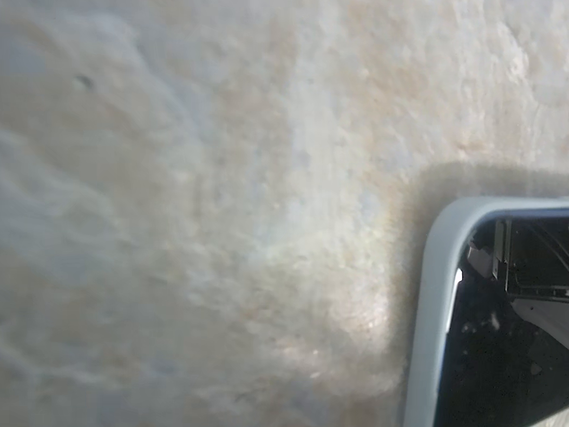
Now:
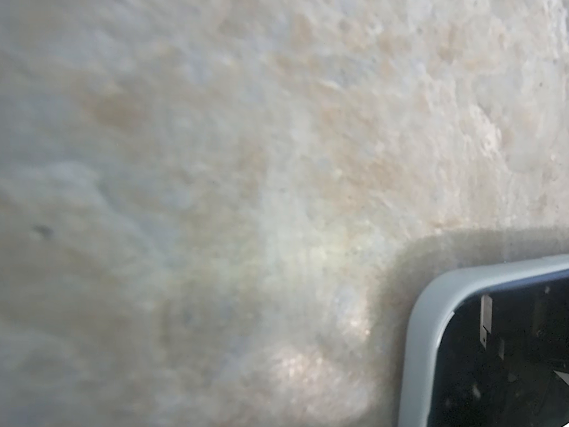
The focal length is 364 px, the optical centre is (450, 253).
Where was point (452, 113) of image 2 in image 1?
[480, 29]
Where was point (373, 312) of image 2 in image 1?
[395, 226]
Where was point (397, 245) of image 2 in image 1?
[421, 160]
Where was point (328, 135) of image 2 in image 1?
[356, 30]
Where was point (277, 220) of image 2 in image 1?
[305, 112]
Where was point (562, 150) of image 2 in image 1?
out of view
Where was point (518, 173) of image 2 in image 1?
[545, 106]
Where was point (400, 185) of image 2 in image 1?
[426, 97]
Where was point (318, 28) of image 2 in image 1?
out of view
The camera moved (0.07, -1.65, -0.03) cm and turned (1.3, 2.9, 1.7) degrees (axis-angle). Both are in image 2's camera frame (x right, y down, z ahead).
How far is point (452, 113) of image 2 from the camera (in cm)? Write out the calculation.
Match in image 1: (480, 29)
Lens distortion: small, but non-square pixels can throw off triangulation
Estimated depth ≈ 8.9 cm
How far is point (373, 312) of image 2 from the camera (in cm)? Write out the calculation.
Match in image 1: (395, 226)
Lens distortion: small
With the camera's turn undone = (395, 226) rotated by (-1.3, -2.9, -1.7) degrees = (375, 236)
Parallax in y = 236 − 312 = -76 px
Pixels from centre = 236 − 253 = -17 px
Depth = (focal length × move down − pixels from centre × move ahead) / parallax = (364 × (-1.65) − (-17) × (-0.03)) / (-76) = (-600.6 − 0.51) / (-76) = -601.11 / (-76) = 7.9 cm
